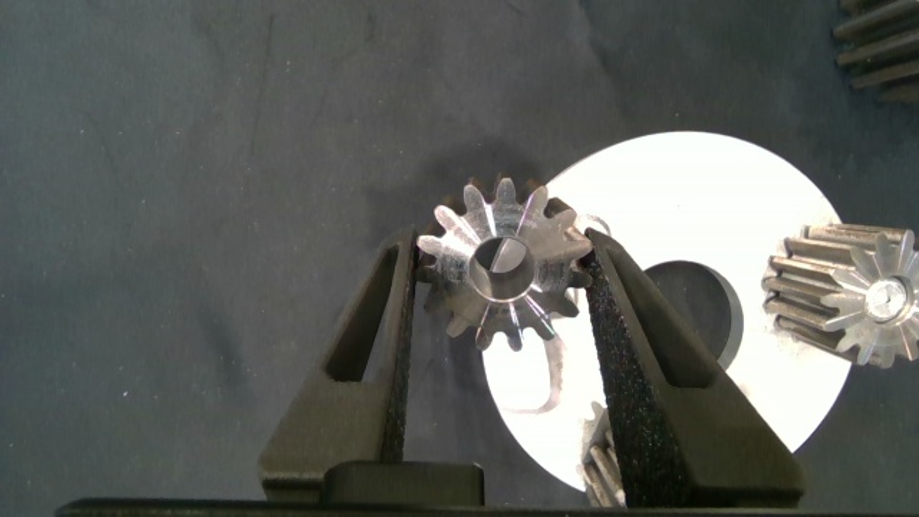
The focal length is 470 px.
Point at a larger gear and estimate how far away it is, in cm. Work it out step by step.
Pixel: (511, 230)
Edge pixels: (435, 286), (585, 237)
Size in the image = sqrt((585 - 435)^2 + (286 - 237)^2) = 158 px
True size: about 3.8 cm
Distance from the camera = focal length * true size / size in the image = 470 * 3.8 / 158 = 11.3 cm
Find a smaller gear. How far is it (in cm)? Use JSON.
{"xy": [843, 287], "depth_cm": 14.3}
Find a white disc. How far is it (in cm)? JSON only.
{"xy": [700, 200], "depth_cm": 16.2}
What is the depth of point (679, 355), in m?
0.086
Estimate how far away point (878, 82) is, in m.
0.156
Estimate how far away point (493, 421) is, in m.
0.178
